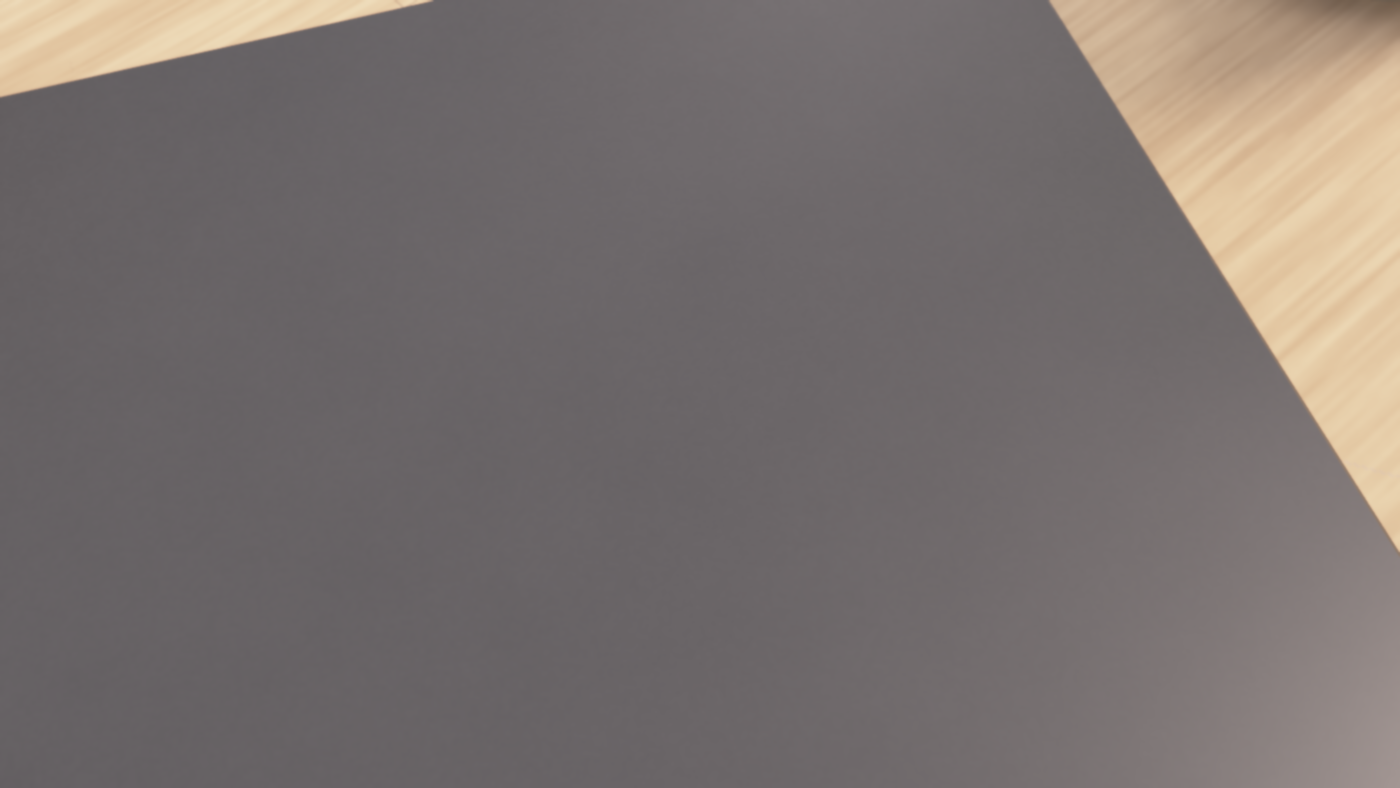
- Assess if the spot at pixel x=223, y=41 is at a larger distance from the camera than the spot at pixel x=1151, y=585.
= Yes.
- the spot at pixel x=132, y=45 further than 10 cm from cam
= Yes.
- Any idea how far the spot at pixel x=1151, y=585 is from the spot at pixel x=223, y=41, in centimetres?
= 17.8
- depth from camera for the spot at pixel x=461, y=672
Measure in centimetres.
= 17.0
- Need depth of the spot at pixel x=1033, y=500 from the camera. Measure in centimetres.
= 18.0
- Could you estimate how far the spot at pixel x=1148, y=241 is from the camera, in centimetres?
= 20.0
- How far does the spot at pixel x=1159, y=239 sit from the spot at pixel x=461, y=672, in centimetres?
= 9.5
